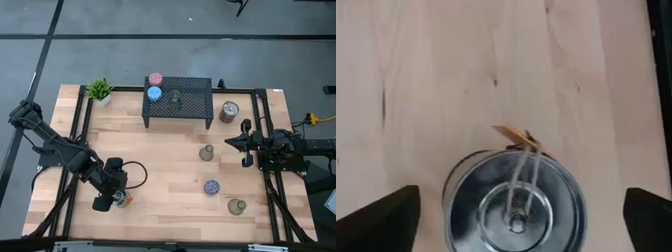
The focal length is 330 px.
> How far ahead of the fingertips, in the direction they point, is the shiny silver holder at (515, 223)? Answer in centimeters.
5.3 centimetres
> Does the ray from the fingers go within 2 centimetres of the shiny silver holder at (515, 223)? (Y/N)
N
